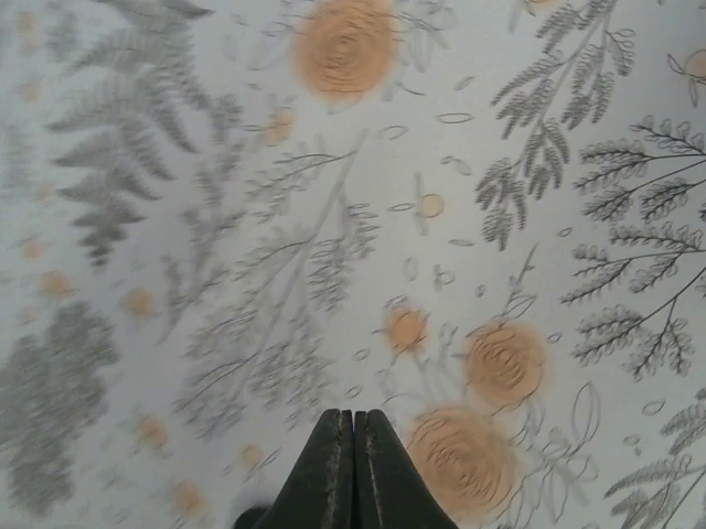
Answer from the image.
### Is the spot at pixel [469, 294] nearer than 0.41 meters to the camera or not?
Yes

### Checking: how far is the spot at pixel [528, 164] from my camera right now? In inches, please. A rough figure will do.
Approximately 7 inches.

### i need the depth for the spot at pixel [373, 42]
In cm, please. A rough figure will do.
Around 20 centimeters.

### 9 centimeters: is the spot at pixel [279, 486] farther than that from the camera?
Yes

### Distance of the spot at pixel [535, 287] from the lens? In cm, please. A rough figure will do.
Approximately 17 centimeters.

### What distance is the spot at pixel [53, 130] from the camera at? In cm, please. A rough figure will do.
26 centimeters from the camera.

